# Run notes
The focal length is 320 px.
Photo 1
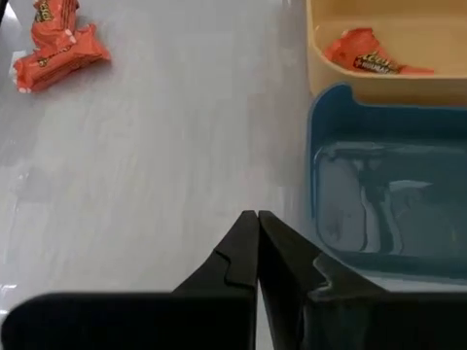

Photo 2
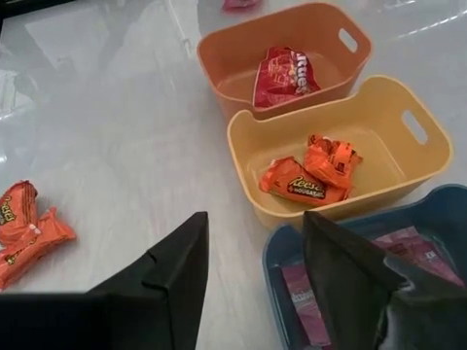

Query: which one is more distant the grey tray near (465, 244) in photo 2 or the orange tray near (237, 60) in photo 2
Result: the orange tray
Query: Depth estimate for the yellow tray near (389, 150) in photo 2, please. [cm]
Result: about 28.8 cm
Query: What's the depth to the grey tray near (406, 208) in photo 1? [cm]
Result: about 20.8 cm
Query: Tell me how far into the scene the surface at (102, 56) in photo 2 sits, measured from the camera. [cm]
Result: about 41.6 cm
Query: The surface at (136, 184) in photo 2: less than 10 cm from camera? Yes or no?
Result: no
